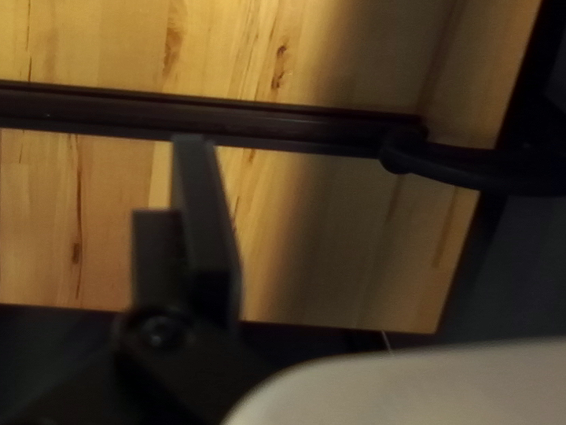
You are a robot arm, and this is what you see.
Which of the spot at pixel (505,77) and the spot at pixel (213,397) is the camera farther from?
spot at pixel (505,77)

Checking: how far is the spot at pixel (281,35) from my camera right now, in metres?
0.447

Looking at this photo, would you say the spot at pixel (176,126) is nearer to the camera than the spot at pixel (5,397)?
Yes.

